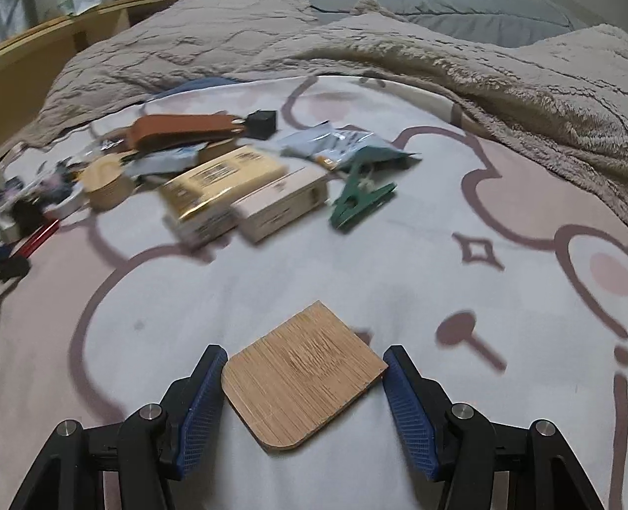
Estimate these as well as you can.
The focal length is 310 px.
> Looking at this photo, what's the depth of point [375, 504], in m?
0.073 metres.
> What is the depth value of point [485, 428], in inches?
2.4 inches.
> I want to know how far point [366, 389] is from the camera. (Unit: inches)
4.0 inches.
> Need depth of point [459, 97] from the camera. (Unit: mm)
263 millimetres.
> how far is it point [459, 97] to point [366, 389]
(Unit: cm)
29.9 centimetres.
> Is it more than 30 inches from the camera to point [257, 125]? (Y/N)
N.
